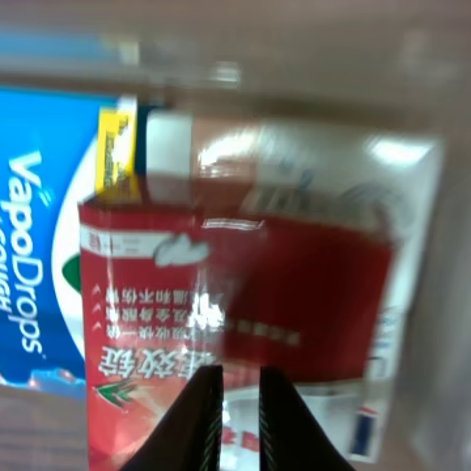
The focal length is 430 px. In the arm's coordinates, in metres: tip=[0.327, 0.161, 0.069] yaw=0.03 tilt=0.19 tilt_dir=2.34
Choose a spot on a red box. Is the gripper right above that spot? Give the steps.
Red box: at (234, 270)
Going straight down, the gripper lands at: (234, 380)
Gap right in the picture: about 0.000 m
Gap up in the picture: about 0.027 m
Picture right, in the arm's axes = (cos(yaw), sin(yaw)) = (cos(0.03), sin(0.03)) = (1.000, 0.030)
Picture up, in the arm's axes = (-sin(yaw), cos(yaw)) = (-0.030, 1.000)
Move = gap right * picture right + gap up * picture up = 0.000 * (1.000, 0.030) + 0.027 * (-0.030, 1.000) = (-0.001, 0.027) m
New position = tip + move = (0.327, 0.161) + (-0.001, 0.027) = (0.326, 0.188) m
Length of the move = sqrt((-0.001)^2 + 0.027^2) = 0.027 m
Lined up (within 0.02 m)? 0.027 >= 0.02, so no
